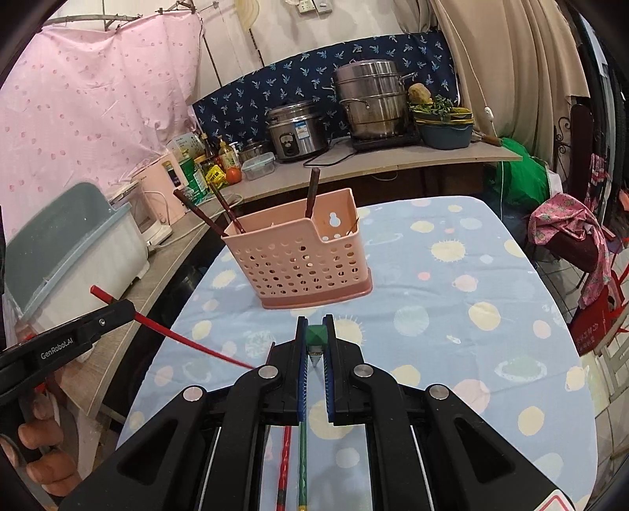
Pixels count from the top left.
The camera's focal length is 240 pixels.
- Find the distance between the point at x=444, y=326 and the camera.
- 27.0 centimeters.
- So how far is the point at x=444, y=326 from the point at x=132, y=307?
- 33.6 centimeters.
- Say whether the point at x=241, y=174 is located less than 41 centimeters from the camera that shot this.
- No.
- what is distance of the point at x=132, y=307 to the camera
- 15.7 centimeters.
- Need the closer of the point at x=249, y=302 and the point at x=177, y=128 to the camera.
- The point at x=249, y=302.
- closer to camera: the point at x=177, y=175 or the point at x=325, y=433?
- The point at x=325, y=433.
- Between the point at x=249, y=302 and the point at x=177, y=175, what's the distance?
- 63.1 centimeters.
